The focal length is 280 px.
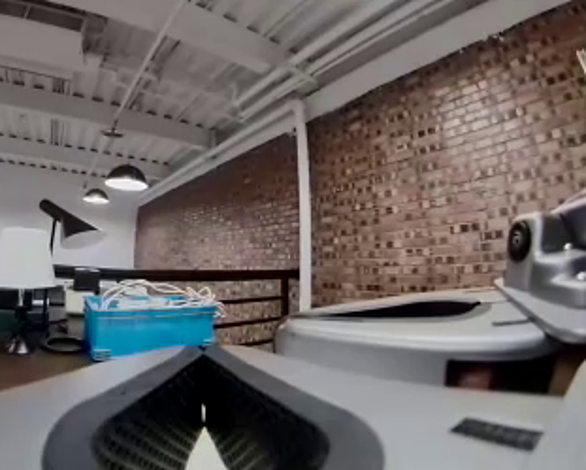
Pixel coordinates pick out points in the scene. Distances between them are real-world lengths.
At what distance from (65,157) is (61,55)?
8.817ft

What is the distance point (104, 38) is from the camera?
5.460 ft

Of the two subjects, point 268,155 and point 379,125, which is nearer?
point 379,125

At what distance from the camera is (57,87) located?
2064mm

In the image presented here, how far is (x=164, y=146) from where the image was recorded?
3.92 metres

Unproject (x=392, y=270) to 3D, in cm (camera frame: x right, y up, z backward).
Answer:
(67.7, -24.2, -202.3)

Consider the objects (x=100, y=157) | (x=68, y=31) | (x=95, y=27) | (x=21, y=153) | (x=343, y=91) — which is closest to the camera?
(x=68, y=31)

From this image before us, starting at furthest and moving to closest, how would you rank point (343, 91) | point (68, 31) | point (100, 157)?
point (100, 157) > point (343, 91) > point (68, 31)

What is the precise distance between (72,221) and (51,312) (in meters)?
0.58

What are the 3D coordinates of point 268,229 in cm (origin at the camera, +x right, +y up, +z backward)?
(-23.5, 5.5, -284.9)

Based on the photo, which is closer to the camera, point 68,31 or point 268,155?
point 68,31

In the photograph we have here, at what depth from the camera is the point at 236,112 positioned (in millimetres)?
3048

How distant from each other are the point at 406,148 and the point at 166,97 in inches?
92.02

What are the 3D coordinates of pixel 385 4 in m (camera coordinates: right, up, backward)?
(0.656, 1.324, -1.476)

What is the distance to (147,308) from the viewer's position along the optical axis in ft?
2.35

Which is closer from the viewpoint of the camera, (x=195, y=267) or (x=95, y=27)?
(x=95, y=27)

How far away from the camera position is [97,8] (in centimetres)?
115.8

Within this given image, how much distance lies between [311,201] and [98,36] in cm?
225.3

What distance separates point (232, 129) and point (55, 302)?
3.00m

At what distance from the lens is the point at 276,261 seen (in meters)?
2.75

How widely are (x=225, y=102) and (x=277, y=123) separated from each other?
0.71 metres

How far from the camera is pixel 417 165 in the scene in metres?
1.94

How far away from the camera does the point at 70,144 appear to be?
130.77 inches
